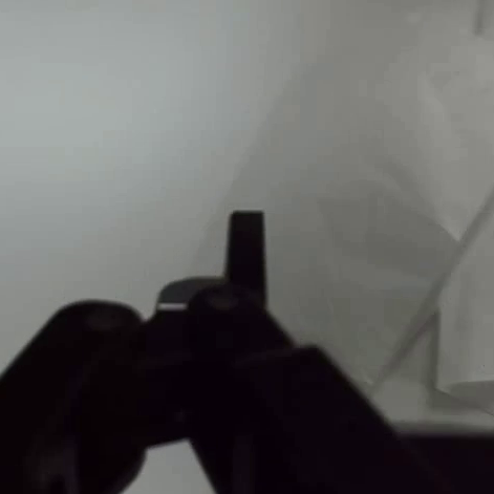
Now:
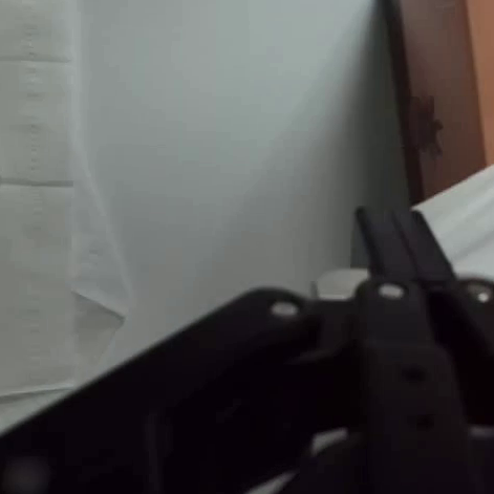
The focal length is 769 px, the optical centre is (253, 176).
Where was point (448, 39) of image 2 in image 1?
out of view
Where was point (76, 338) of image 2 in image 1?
out of view
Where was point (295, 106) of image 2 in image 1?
out of view
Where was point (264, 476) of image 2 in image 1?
on the gripper
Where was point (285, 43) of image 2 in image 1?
out of view
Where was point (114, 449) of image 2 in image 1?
on the gripper
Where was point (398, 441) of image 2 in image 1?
on the gripper
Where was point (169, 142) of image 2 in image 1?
out of view
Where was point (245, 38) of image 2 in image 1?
out of view
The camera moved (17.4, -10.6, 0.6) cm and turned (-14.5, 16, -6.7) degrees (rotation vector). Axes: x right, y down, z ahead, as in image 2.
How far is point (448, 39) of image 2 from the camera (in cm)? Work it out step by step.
Match in image 1: out of view, so can't triangulate
Depth ≈ 27.8 cm
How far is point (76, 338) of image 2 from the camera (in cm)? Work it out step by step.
Match in image 1: out of view, so can't triangulate
Depth ≈ 38.4 cm
